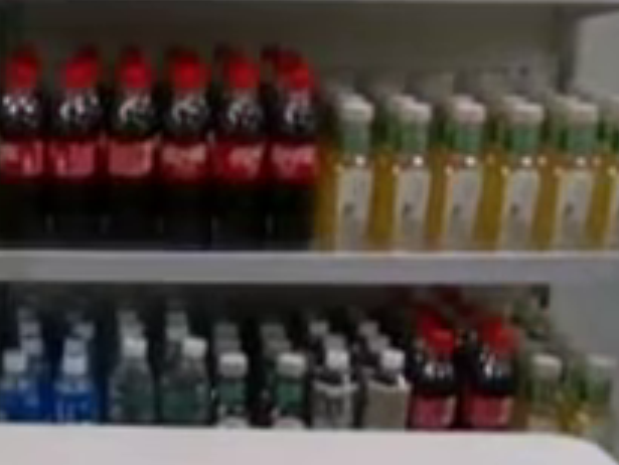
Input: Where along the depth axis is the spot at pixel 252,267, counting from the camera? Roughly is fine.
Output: 4 ft.
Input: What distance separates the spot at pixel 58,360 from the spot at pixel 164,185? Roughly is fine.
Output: 1 ft.
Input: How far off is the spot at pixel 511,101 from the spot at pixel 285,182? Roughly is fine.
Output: 1 ft.
